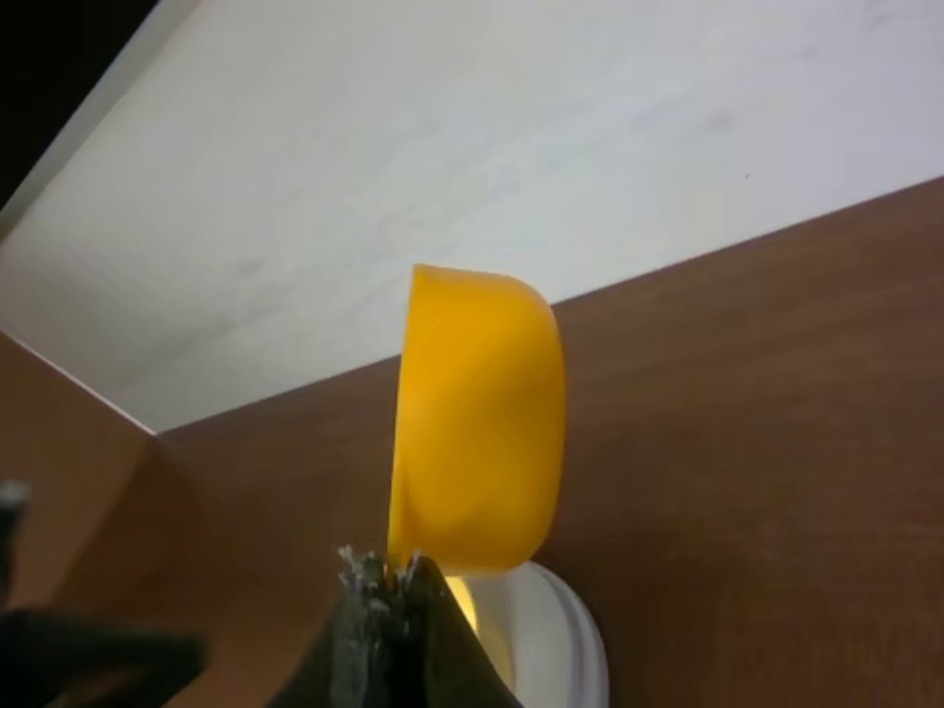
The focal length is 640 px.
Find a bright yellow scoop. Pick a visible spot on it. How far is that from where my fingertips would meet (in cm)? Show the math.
Where the fingertips would meet: at (402, 587), depth ≈ 9.5 cm
Bright yellow scoop: at (480, 410), depth ≈ 10.7 cm
Forward = object depth − fingertip depth = 10.7 − 9.5 = 1.2 cm
Right of the fingertips ≈ 1.3 cm
Down from the fingertips ≈ -2.5 cm
Distance = √(forward² + right² + down²) = √(1.2² + 1.3² + (-2.5)²) = 3.1 cm
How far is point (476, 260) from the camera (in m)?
0.570
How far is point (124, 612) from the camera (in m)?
0.728
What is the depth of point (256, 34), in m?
0.473
